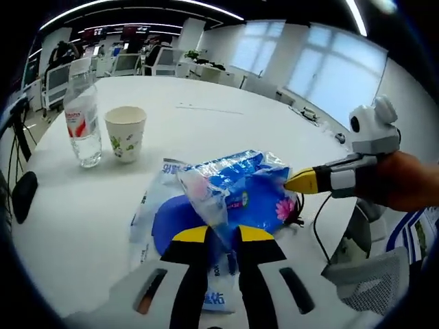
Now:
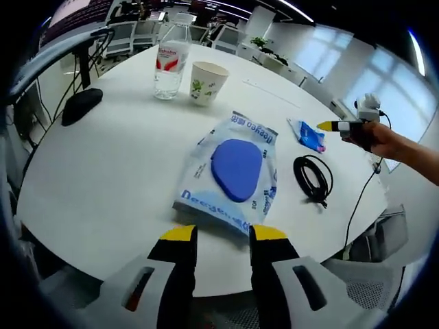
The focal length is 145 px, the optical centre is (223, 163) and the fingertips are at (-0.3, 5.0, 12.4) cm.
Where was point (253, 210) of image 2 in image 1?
[218, 278]
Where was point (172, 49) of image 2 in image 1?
[76, 109]
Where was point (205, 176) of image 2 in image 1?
[152, 257]
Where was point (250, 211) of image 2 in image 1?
[214, 280]
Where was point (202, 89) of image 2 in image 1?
[121, 145]
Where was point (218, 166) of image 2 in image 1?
[161, 242]
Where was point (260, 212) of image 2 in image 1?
[226, 275]
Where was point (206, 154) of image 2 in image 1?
[144, 234]
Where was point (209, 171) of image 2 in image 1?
[154, 250]
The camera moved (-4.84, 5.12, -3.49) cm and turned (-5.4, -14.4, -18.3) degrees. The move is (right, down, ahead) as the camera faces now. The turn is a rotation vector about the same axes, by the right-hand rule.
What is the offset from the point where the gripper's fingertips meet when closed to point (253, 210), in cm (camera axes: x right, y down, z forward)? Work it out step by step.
Same point in image 1: (218, 278)
Lens distortion: too large to triangulate
Estimated depth ≈ 17.1 cm
Right of the camera ≈ 3.7 cm
Down from the camera ≈ 5.9 cm
Offset = (right, down, depth) − fingertips = (3.7, 5.9, 17.1) − (-0.3, 5.0, 12.4) = (4.0, 0.9, 4.7) cm
Is that point where the fingertips would close? no
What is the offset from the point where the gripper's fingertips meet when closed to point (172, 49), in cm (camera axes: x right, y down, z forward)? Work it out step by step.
Same point in image 1: (76, 109)
Lens distortion: too large to triangulate
Estimated depth ≈ 17.0 cm
Right of the camera ≈ -8.3 cm
Down from the camera ≈ -18.6 cm
Offset = (right, down, depth) − fingertips = (-8.3, -18.6, 17.0) − (-0.3, 5.0, 12.4) = (-8.0, -23.6, 4.6) cm
Is that point where the fingertips would close? no
